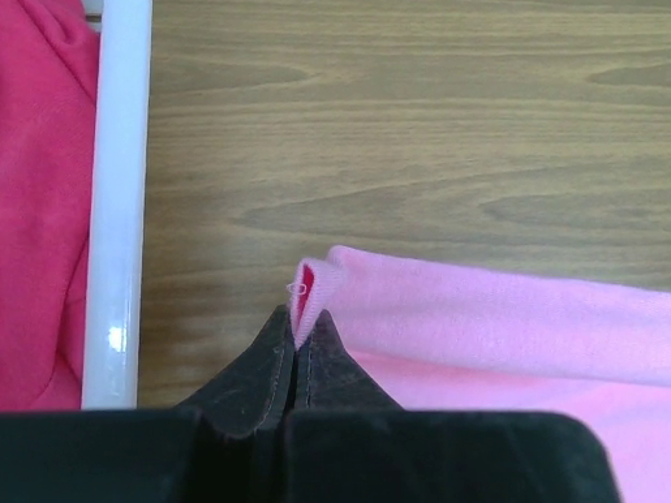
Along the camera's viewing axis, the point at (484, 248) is 25.2 centimeters out.
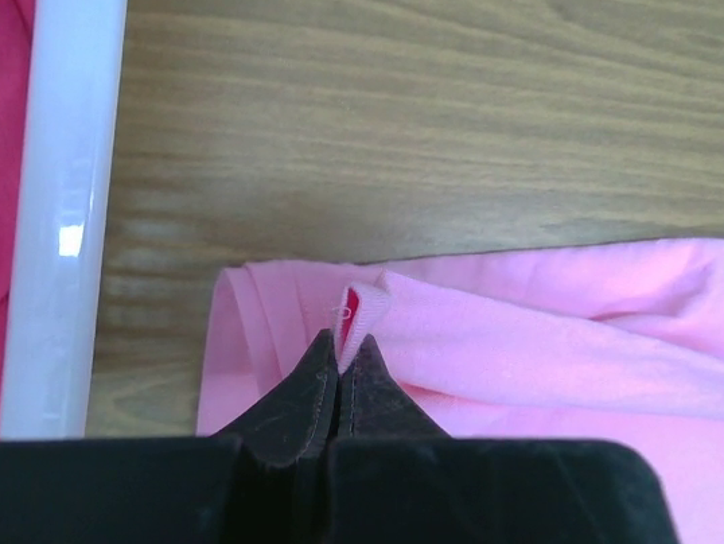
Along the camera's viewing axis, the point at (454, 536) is 3.0 centimeters out.
